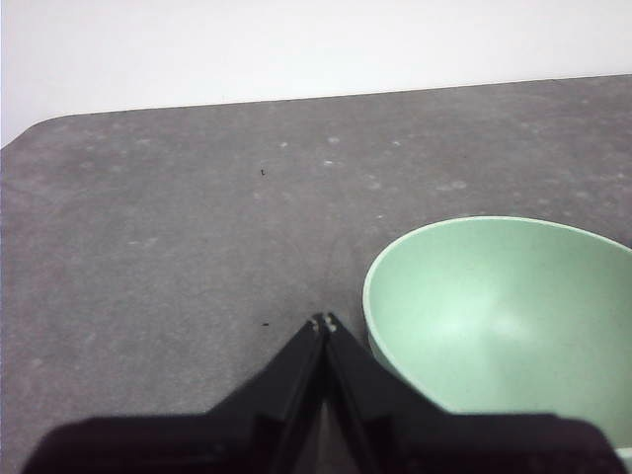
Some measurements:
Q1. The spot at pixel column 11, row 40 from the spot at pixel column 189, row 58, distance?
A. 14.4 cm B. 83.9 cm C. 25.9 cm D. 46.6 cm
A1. C

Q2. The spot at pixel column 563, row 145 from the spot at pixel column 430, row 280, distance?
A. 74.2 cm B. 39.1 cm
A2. B

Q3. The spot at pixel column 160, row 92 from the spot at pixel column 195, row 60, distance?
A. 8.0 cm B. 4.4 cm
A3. A

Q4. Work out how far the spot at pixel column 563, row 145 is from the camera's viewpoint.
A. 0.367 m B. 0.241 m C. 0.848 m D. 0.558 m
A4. D

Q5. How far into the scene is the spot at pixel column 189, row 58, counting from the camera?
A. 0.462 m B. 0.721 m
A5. B

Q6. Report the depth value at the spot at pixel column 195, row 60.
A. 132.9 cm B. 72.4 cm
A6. B

